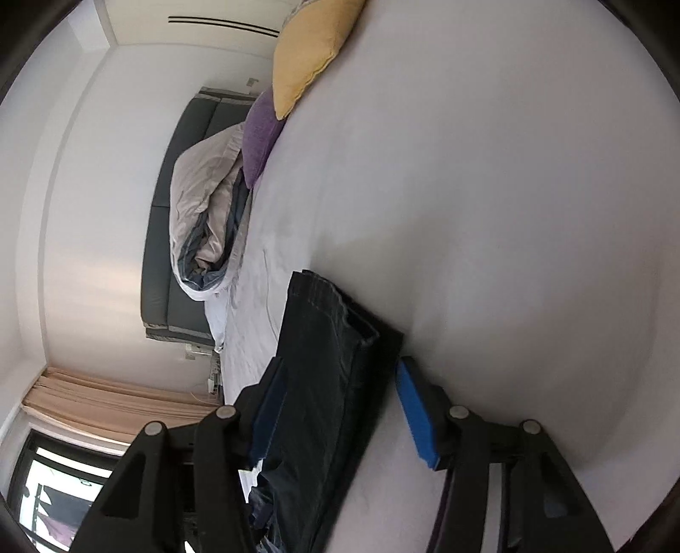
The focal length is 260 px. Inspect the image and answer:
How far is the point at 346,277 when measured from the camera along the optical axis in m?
0.217

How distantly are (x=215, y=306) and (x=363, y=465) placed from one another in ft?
4.926

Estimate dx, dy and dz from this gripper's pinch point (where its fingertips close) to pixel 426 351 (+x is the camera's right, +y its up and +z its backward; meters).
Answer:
(0.044, 0.007, -0.001)

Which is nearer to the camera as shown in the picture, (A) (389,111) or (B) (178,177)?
(A) (389,111)

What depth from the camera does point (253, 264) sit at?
0.685m

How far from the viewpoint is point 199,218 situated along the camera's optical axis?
945mm

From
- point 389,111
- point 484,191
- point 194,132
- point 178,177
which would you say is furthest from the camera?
point 194,132

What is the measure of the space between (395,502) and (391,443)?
0.134 ft

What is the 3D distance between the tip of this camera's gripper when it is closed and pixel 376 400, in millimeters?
49

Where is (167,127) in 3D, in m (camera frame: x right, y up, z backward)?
(-1.599, 1.541, -1.655)

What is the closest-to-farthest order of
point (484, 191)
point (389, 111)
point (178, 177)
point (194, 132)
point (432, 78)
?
1. point (484, 191)
2. point (432, 78)
3. point (389, 111)
4. point (178, 177)
5. point (194, 132)

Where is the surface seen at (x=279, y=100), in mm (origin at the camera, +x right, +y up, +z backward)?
(-158, 506, -532)

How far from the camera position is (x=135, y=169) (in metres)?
1.642

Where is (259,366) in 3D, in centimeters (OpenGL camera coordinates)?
(-15.1, -13.4, -46.4)

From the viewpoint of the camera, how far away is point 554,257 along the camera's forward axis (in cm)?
7.5

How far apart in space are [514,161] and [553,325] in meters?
0.075

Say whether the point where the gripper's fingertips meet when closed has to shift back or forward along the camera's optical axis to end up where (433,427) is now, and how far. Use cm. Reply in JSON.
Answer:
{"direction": "back", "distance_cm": 5.7}

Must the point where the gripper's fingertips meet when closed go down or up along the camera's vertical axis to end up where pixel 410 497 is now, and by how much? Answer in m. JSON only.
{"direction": "down", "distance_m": 0.078}

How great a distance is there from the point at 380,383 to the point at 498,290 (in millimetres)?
93

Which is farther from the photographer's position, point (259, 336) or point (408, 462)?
point (259, 336)

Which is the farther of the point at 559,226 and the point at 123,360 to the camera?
the point at 123,360

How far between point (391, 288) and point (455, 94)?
0.459ft

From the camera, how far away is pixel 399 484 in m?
0.123

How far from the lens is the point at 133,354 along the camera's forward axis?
81.82 inches

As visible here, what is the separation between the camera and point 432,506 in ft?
0.320

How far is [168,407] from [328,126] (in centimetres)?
285.8

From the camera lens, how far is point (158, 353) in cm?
222.7
